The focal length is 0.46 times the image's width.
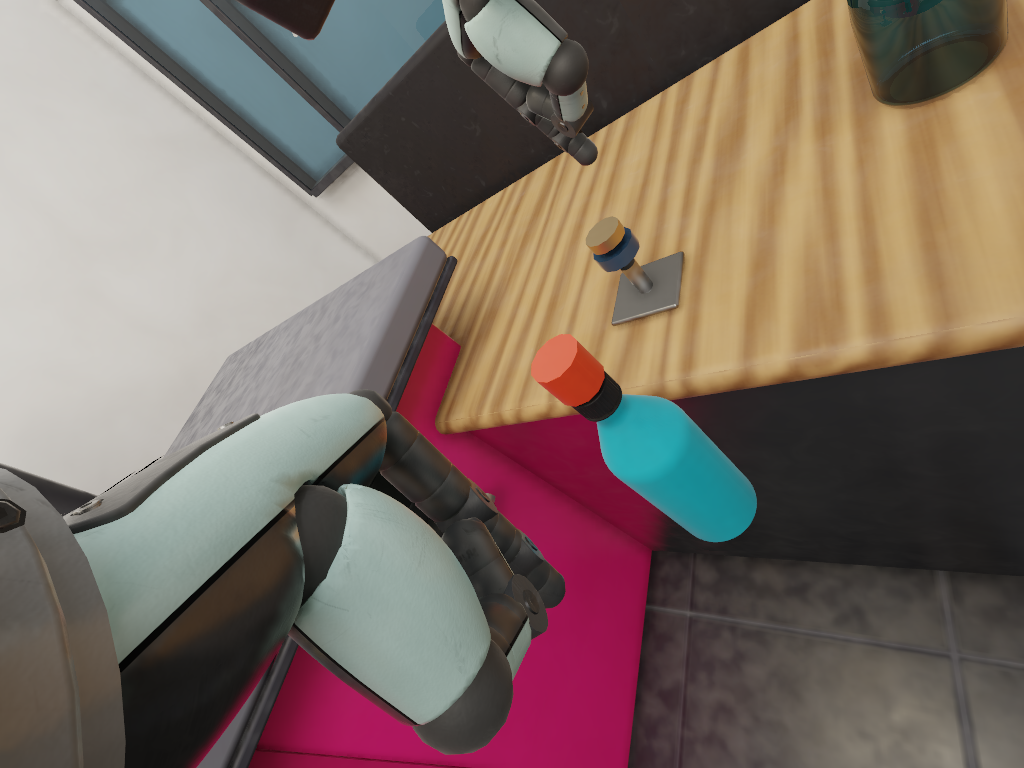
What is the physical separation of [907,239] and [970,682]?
0.783 m

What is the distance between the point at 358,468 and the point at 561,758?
40.71 inches

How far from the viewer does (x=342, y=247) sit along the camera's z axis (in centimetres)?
204.0

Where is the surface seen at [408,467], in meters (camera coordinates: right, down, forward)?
(-0.026, 0.021, 0.121)

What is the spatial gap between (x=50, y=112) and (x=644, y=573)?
2093 mm

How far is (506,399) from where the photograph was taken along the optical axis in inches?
27.44

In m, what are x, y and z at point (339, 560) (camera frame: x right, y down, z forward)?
(-0.025, 0.025, 0.070)

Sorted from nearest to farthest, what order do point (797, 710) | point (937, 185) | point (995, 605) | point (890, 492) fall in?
1. point (937, 185)
2. point (890, 492)
3. point (995, 605)
4. point (797, 710)

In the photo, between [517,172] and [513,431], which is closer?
[513,431]

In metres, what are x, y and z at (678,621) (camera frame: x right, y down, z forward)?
(0.376, 0.537, 1.102)

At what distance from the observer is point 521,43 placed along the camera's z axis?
182 millimetres

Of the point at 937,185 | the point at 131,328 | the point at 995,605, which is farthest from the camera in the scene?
the point at 131,328

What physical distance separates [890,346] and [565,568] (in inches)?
28.76

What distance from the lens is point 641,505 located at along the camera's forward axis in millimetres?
952

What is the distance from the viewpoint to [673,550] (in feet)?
3.845

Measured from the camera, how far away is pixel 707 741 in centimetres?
95.2

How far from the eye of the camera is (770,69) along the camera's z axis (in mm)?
688

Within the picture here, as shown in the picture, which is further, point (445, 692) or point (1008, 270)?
point (1008, 270)

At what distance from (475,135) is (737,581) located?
114.0cm

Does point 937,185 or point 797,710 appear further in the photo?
point 797,710

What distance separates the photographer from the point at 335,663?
72 mm

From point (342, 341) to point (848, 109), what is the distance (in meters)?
0.711

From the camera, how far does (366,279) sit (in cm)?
83.7
